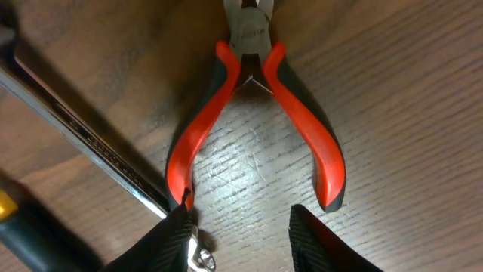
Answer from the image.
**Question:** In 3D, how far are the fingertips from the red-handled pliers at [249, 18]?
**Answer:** 0.075m.

